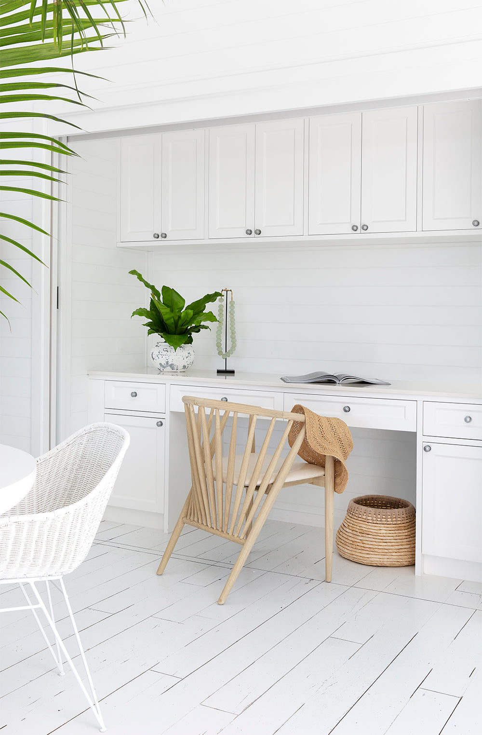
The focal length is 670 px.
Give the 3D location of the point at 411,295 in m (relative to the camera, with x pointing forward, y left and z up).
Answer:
(3.57, -0.90, 0.38)

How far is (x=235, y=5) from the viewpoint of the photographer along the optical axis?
113 inches

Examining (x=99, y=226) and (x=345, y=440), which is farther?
(x=99, y=226)

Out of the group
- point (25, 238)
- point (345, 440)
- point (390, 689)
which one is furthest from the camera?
point (25, 238)

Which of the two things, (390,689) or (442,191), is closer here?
(390,689)

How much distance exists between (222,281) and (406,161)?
1318 mm

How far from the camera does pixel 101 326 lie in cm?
388

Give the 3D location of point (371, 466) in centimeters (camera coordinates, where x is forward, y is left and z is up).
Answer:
(364, -70, -53)

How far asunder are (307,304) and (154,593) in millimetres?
1843

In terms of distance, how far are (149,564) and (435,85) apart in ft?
7.66

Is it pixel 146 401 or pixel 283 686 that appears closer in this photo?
pixel 283 686

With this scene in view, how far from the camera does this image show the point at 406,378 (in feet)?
11.8

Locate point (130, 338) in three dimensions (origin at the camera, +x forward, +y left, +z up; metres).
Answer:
(4.21, 0.69, 0.18)

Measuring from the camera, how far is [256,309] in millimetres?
3980

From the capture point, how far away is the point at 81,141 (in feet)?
11.5

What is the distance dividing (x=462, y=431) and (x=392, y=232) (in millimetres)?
1034

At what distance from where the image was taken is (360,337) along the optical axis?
3.71 metres

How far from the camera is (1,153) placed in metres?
3.42

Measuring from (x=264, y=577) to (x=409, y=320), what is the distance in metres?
1.54

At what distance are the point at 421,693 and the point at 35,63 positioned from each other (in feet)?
10.4

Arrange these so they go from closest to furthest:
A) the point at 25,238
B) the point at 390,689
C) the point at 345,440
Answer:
the point at 390,689 → the point at 345,440 → the point at 25,238

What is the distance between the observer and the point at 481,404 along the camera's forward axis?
2.81m

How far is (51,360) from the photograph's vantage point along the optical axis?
3.48 meters
